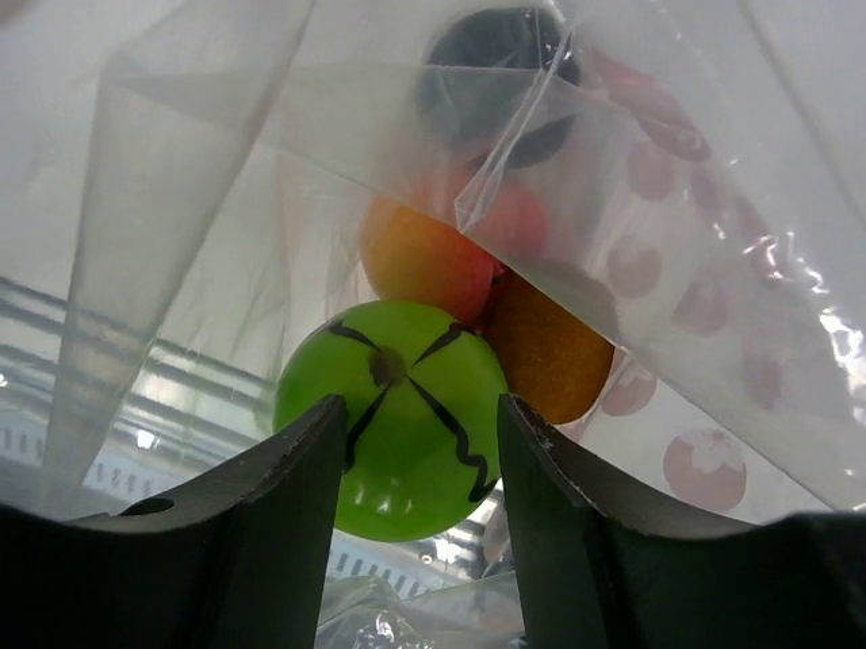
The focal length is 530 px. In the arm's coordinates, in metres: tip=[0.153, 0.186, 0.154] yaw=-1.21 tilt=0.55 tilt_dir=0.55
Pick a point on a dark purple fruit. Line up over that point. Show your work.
Dark purple fruit: at (467, 107)
Where the gripper would land: (419, 400)
Error right in the picture ≈ 0.005 m
Error up in the picture ≈ 0.085 m
Picture right, in the arm's axes = (cos(yaw), sin(yaw)) = (cos(-1.21), sin(-1.21)) = (0.353, -0.936)
Picture up, in the arm's axes = (-sin(yaw), cos(yaw)) = (0.936, 0.353)
Move = error right × picture right + error up × picture up = 0.005 × (0.353, -0.936) + 0.085 × (0.936, 0.353) = (0.081, 0.025) m
Goal = tip + move = (0.153, 0.186) + (0.081, 0.025) = (0.234, 0.211) m
Distance to move = √(0.081² + 0.025²) = 0.085 m
Lined up to begin with (within 0.02 m)? 0.085 ≥ 0.02, so no
